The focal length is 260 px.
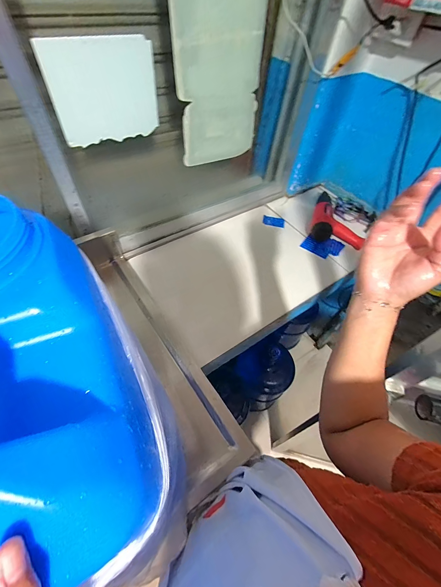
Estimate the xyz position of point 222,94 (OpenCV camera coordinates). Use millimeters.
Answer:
(4, -497, 655)

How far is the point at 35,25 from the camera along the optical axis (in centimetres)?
57.9

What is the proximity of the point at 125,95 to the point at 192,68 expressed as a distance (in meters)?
0.16

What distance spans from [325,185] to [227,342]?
826mm

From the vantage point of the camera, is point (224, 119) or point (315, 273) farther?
point (315, 273)

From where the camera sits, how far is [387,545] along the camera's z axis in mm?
193

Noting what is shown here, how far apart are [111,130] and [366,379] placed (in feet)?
2.21

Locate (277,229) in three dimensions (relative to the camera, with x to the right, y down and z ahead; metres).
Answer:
(0.204, -0.227, 0.939)

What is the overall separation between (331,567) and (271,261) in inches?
28.47

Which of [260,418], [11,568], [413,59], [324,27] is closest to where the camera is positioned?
[11,568]

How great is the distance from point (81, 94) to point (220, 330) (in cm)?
59.4

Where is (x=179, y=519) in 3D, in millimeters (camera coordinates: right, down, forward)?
(-65, 363, 421)

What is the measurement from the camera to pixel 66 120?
1.677 feet

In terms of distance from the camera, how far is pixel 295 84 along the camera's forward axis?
0.82 metres

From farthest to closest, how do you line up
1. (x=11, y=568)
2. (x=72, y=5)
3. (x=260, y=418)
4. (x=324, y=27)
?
(x=260, y=418) → (x=324, y=27) → (x=72, y=5) → (x=11, y=568)

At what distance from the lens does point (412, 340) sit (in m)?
1.67

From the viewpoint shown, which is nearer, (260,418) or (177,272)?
(177,272)

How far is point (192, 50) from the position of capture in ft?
1.80

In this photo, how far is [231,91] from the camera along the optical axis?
664mm

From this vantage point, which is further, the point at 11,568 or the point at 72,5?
the point at 72,5

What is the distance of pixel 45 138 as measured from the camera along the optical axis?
1.632 ft

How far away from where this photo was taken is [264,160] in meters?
1.07

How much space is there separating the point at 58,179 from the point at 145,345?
406 millimetres
